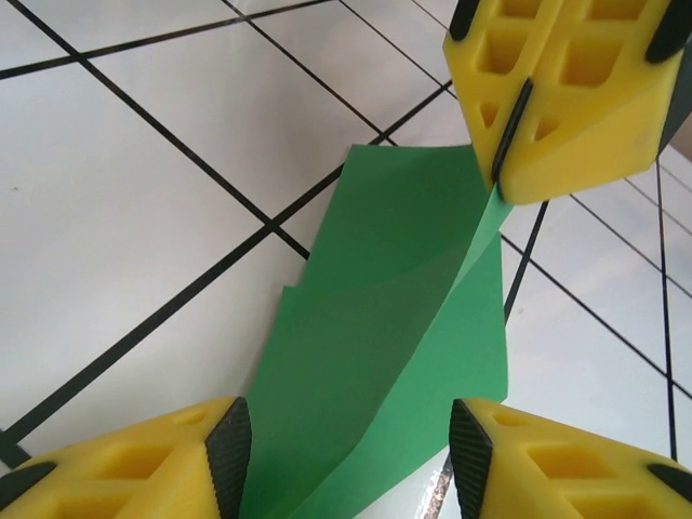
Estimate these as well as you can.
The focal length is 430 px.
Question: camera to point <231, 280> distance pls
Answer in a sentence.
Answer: It's 142 mm away.

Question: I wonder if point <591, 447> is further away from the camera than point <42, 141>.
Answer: No.

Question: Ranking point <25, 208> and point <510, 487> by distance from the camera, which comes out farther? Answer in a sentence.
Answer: I'd go with point <25, 208>.

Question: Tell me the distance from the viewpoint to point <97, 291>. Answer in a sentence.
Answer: It's 120 mm away.

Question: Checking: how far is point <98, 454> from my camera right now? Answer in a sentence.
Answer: It's roughly 66 mm from the lens.

